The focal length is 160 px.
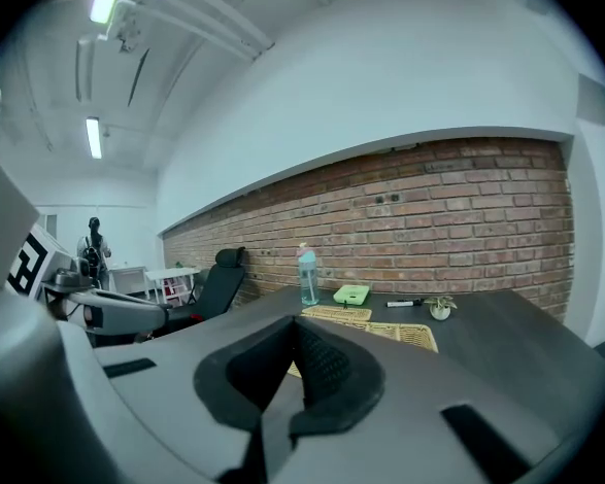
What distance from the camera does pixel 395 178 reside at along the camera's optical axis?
2.115 feet

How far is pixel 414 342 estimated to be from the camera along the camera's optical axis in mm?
271

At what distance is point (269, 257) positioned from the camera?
42.82 inches

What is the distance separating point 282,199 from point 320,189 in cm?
27.0

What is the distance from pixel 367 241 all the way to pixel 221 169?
1248mm

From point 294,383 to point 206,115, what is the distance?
239.6cm

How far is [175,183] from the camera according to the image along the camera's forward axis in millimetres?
1925

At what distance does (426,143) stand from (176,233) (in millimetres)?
3344

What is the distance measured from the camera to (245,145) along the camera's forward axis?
972mm

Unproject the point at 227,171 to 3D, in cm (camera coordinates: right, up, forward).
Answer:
(-59.6, 56.3, 110.2)

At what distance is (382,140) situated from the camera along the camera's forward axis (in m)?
0.548

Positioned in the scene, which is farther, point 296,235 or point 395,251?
point 296,235

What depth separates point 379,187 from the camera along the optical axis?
0.686 metres

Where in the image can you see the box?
(402, 335)

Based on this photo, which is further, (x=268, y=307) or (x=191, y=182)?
(x=191, y=182)

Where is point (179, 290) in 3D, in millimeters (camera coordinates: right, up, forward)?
(-1478, -594, 1541)

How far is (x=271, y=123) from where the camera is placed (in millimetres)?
836

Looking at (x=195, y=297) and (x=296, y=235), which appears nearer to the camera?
(x=296, y=235)
